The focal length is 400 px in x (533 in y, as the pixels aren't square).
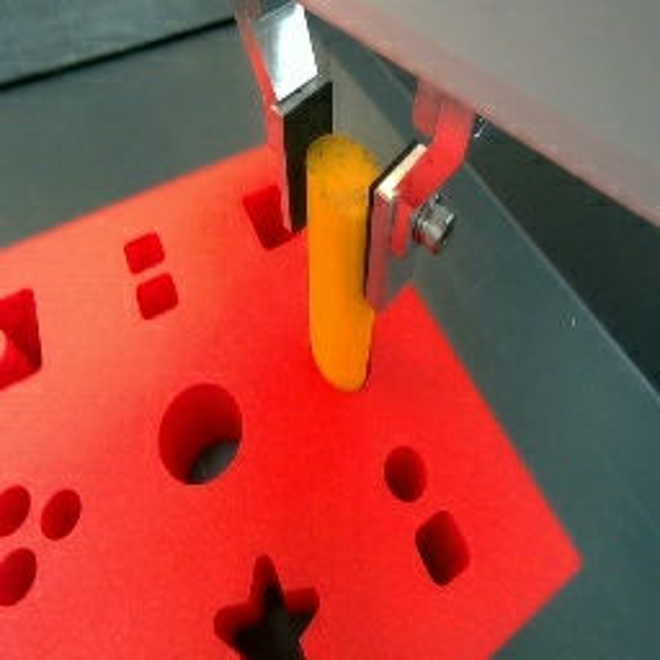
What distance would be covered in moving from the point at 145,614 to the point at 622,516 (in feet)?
0.77

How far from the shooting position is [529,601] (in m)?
0.15

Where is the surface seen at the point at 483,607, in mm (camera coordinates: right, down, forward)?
(60, 77, 148)

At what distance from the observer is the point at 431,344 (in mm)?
196

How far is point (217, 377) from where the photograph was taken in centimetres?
18.3

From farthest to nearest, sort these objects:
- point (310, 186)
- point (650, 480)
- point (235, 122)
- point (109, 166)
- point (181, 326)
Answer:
1. point (235, 122)
2. point (109, 166)
3. point (650, 480)
4. point (181, 326)
5. point (310, 186)

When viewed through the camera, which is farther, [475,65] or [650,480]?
[650,480]

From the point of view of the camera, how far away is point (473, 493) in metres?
0.17

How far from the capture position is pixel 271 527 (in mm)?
157

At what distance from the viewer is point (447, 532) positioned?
0.546 feet

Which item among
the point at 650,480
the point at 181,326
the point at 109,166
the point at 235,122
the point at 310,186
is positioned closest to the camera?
the point at 310,186

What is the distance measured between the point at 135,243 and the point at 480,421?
0.619 ft

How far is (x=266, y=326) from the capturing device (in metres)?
0.20

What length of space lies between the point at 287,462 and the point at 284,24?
0.12 metres

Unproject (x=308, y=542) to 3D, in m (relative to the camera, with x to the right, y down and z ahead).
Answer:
(-0.006, 0.062, 0.155)

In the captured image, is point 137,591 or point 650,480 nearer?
point 137,591

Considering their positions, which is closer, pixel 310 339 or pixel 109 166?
pixel 310 339

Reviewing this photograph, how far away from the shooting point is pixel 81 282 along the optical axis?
0.20m

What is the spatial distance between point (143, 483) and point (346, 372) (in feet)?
0.29

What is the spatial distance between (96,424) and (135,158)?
0.20 m

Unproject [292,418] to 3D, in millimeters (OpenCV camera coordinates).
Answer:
(-13, 29, 176)

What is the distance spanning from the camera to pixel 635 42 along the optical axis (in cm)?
5.3

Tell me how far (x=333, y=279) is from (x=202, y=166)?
0.22 meters
